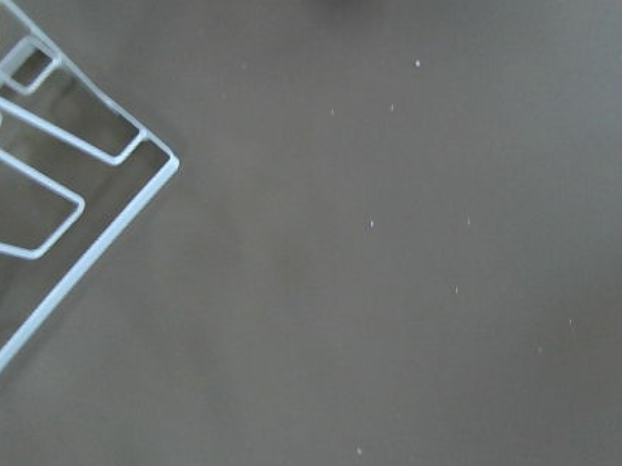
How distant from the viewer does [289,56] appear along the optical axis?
1.513 feet

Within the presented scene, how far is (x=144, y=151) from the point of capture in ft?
1.496

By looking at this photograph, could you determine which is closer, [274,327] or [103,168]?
[274,327]

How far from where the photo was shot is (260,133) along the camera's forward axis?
1.485 ft

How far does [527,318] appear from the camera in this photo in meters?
0.414

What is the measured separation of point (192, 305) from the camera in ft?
1.426

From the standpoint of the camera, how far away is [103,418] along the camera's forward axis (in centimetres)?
42.6

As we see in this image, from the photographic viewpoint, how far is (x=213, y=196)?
0.447 meters

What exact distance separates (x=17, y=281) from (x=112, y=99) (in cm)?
12.9

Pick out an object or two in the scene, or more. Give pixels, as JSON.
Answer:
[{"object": "wire rack", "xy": [2, 229]}]

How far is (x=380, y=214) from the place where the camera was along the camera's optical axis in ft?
1.427

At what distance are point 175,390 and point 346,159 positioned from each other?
0.175m

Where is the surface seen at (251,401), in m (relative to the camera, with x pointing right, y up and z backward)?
(-0.034, -0.099, -0.420)

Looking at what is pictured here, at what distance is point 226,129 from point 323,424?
0.195m

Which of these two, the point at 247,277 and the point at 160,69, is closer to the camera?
the point at 247,277

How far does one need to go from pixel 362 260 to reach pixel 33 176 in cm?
21.5

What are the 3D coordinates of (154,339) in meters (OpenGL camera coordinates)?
(-0.093, -0.064, -0.433)
